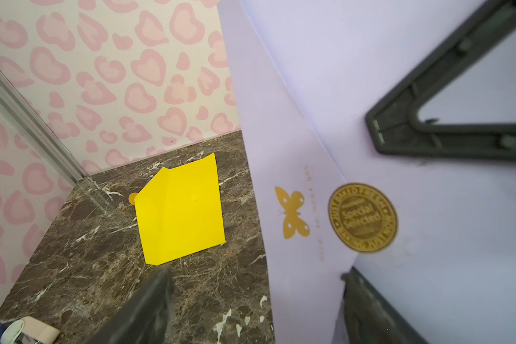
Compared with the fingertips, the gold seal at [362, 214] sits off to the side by 1.5 in right.
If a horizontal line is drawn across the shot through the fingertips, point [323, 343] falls below it.
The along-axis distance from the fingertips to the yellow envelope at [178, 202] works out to 11.1 in.
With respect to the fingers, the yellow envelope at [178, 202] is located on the left.
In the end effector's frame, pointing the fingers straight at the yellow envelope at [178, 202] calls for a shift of 5.8 in left and 7.5 in down.
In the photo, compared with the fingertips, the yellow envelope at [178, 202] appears higher.
